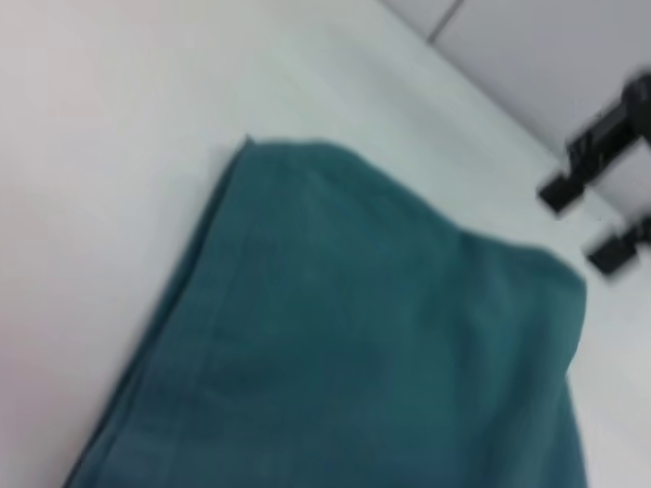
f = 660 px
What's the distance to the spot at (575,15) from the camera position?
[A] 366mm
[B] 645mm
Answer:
[B] 645mm
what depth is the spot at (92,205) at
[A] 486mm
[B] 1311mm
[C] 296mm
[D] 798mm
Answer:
[C] 296mm
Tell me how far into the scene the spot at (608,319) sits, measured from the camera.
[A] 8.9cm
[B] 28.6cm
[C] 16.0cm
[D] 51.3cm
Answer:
[D] 51.3cm
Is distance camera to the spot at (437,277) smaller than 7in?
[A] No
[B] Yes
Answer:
[A] No
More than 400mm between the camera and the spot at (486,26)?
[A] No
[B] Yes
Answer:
[B] Yes
